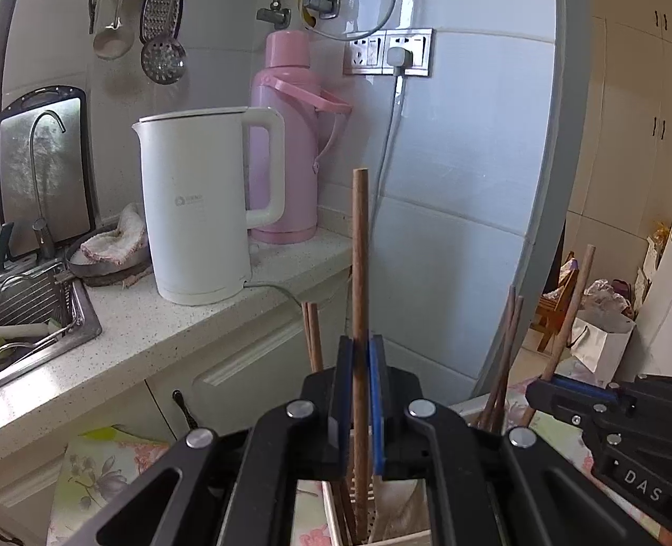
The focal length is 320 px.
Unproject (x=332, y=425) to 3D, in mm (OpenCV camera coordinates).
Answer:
(-1, 39, 78)

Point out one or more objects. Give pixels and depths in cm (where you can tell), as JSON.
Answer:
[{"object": "speckled bench", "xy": [152, 326], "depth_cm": 36.5}, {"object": "floral tablecloth", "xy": [94, 468]}, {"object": "brown wooden chopstick", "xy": [360, 263], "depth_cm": 11.8}, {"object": "white electric kettle", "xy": [194, 205], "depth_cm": 35.7}, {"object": "sink", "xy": [16, 310]}, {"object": "pink thermos", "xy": [299, 157], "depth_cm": 53.7}]

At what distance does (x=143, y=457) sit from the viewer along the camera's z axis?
0.947 ft

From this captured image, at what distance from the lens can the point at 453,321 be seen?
565 millimetres

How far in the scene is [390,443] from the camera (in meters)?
0.073

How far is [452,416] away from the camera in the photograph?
0.075 m

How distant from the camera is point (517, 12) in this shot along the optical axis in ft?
0.986

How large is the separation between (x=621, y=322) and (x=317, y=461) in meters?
1.856

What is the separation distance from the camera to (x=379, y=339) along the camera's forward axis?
0.388 ft

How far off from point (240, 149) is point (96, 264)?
0.970 ft

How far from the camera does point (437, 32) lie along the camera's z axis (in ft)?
1.287

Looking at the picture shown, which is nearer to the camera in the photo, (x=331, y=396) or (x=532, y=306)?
(x=331, y=396)

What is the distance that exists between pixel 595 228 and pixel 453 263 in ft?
6.148

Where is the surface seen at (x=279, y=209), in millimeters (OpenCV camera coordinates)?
(-83, -92, 461)

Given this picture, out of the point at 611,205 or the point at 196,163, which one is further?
the point at 611,205

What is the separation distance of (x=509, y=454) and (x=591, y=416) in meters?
0.094

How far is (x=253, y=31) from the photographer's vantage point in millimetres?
611

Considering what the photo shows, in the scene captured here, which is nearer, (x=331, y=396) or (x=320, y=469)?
(x=320, y=469)
